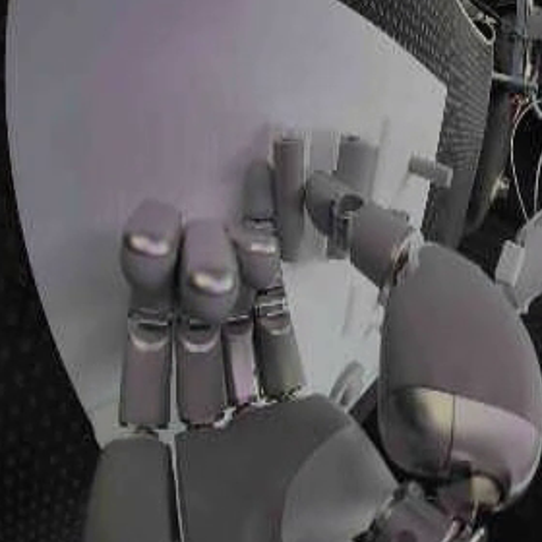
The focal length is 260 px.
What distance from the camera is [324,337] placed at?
23.1 centimetres

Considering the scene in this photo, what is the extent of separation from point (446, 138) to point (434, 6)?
0.15m

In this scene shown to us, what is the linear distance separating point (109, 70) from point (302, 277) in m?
0.15

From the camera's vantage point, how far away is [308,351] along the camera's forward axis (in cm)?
22.3

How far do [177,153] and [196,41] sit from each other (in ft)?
0.13

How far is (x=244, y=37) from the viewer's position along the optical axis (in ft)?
0.32

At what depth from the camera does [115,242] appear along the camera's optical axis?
99 mm

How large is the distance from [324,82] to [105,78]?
11.3 cm

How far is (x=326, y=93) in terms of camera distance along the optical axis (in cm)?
13.6

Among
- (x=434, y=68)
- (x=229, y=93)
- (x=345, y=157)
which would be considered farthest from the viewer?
(x=434, y=68)

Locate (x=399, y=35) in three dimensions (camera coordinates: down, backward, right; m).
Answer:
(-0.157, -0.163, 0.104)

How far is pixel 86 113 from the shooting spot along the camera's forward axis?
0.245 feet

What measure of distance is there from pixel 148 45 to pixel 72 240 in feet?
0.22

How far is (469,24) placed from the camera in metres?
0.23

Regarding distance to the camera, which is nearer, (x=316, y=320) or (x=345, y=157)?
(x=345, y=157)

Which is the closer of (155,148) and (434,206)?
(155,148)

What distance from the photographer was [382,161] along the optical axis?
0.630ft

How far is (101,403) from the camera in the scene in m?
0.12

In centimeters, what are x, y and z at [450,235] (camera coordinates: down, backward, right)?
(-5.2, -43.1, 35.0)

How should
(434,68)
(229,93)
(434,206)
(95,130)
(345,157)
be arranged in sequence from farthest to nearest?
(434,206) → (434,68) → (345,157) → (229,93) → (95,130)

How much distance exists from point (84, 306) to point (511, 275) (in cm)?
44.7

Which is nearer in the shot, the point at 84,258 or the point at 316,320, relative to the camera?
the point at 84,258

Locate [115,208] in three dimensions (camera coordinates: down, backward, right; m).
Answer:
(-0.019, -0.094, -0.063)
